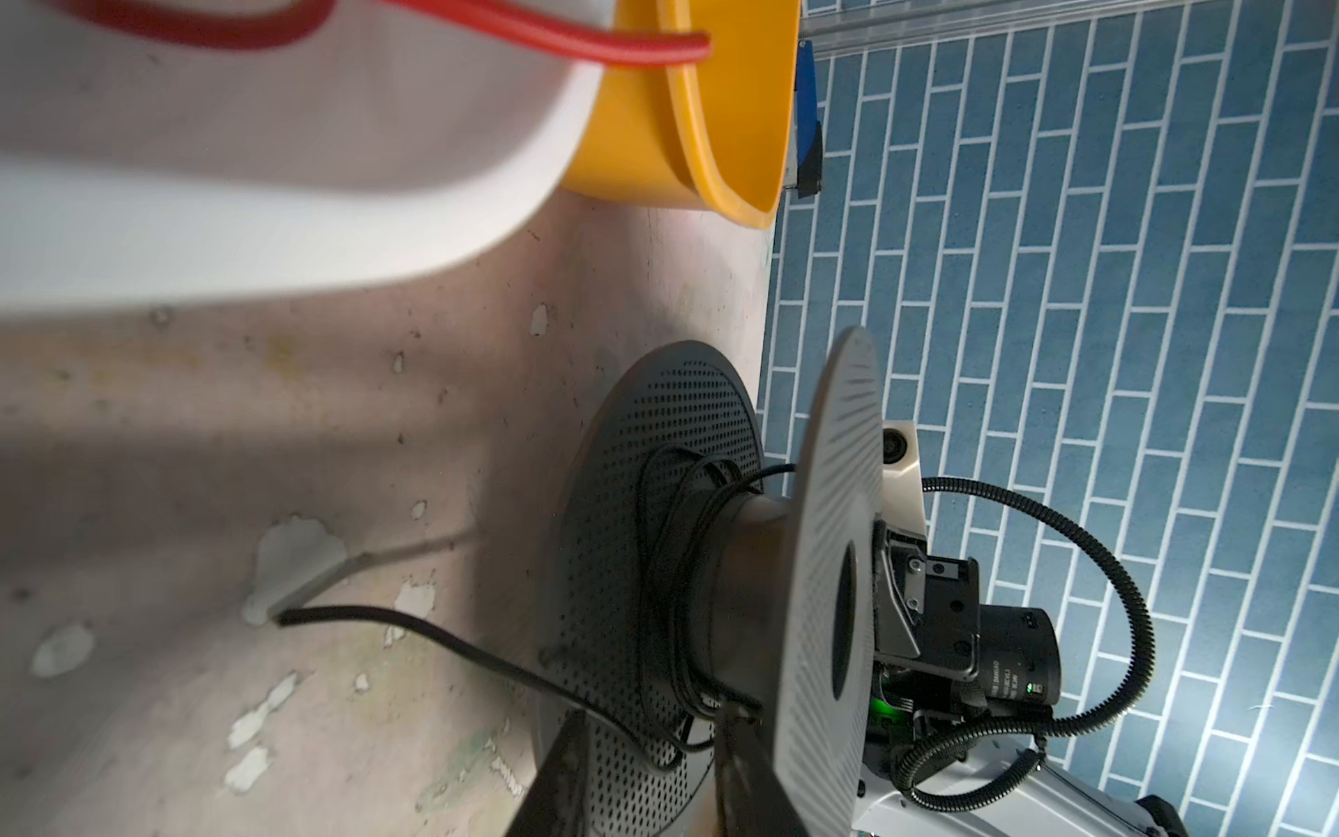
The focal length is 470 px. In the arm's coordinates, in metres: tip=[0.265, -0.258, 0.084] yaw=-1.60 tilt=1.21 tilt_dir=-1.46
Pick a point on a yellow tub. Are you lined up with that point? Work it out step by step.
Yellow tub: pixel (685, 137)
Where the gripper would land if it went straight down: (374, 641)
Gap right in the picture ≈ 0.041 m
Gap up in the picture ≈ 0.106 m
Picture right, in the arm's axes = (cos(yaw), sin(yaw)) = (cos(-1.60), sin(-1.60)) = (-0.029, -1.000)
Picture up, in the arm's axes = (-sin(yaw), cos(yaw)) = (1.000, -0.029)
Move = gap right * picture right + gap up * picture up = 0.041 * (-0.029, -1.000) + 0.106 * (1.000, -0.029) = (0.105, -0.044) m
New position = tip + move = (0.265, -0.258) + (0.105, -0.044) = (0.370, -0.302) m
Distance to move = sqrt(0.105^2 + (-0.044)^2) = 0.114 m
Lined up (within 0.02 m)? 0.114 >= 0.02, so no
